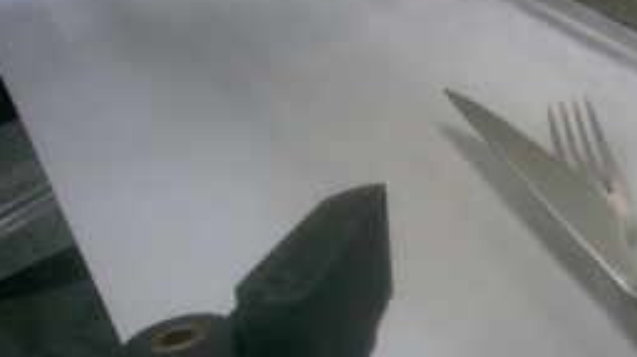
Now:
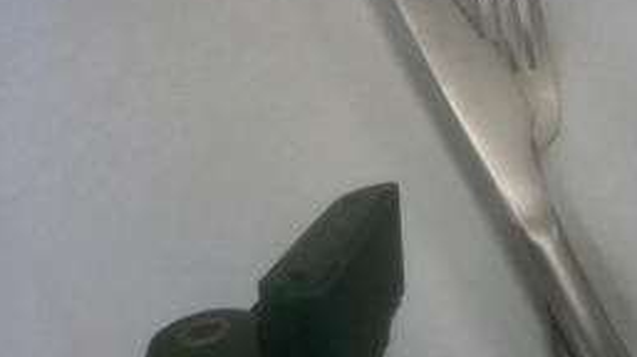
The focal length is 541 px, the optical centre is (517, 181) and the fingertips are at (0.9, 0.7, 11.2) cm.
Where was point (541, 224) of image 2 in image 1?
out of view
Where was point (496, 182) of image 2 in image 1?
[606, 266]
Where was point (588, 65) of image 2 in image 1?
out of view
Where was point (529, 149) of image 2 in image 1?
[624, 242]
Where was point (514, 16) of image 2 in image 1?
[590, 156]
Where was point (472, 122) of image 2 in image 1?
[577, 227]
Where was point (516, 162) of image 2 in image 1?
[617, 249]
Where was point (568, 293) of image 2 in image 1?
out of view
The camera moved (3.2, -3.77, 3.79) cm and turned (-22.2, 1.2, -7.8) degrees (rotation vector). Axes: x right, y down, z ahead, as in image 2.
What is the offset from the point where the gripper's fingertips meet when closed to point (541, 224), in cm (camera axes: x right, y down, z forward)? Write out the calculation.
Same point in image 1: out of view, so can't triangulate
Depth by eye ≈ 13.6 cm
Right of the camera = (x - centre x) · depth / focal length = (541 - 517) · 13.6 / 541 = 0.6 cm
Down from the camera = (y - centre y) · depth / focal length = (224 - 181) · 13.6 / 541 = 1.1 cm
Offset = (right, down, depth) - fingertips = (0.6, 1.1, 13.6) - (0.9, 0.7, 11.2) = (-0.3, 0.4, 2.4) cm
Between the fingers? no
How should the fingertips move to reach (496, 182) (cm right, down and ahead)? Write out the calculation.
Same point in image 1: (606, 266)
Lens distortion: small
Without the rotation = (606, 266) rotated by (22.2, -1.2, 7.8) degrees = (597, 65)
Shift in y = 65 - 182 = -117 px
Pixels from centre = 65 - 181 = -116 px
Depth = (focal length · move down - pixels from centre · move ahead) / shift = (541 · (-3.77) - (-116) · 3.79) / (-117) = (-2039.57 - (-439.64)) / (-117) = -1599.93 / (-117) = 13.7 cm
Right of the camera = (x - centre x) · depth / focal length = (496 - 517) · 13.7 / 541 = -0.5 cm
Down from the camera = (y - centre y) · depth / focal length = (182 - 181) · 13.7 / 541 = 0.0 cm
Offset = (right, down, depth) - fingertips = (-0.5, 0.0, 13.7) - (0.9, 0.7, 11.2) = (-1.4, -0.7, 2.5) cm
Between the fingers? no
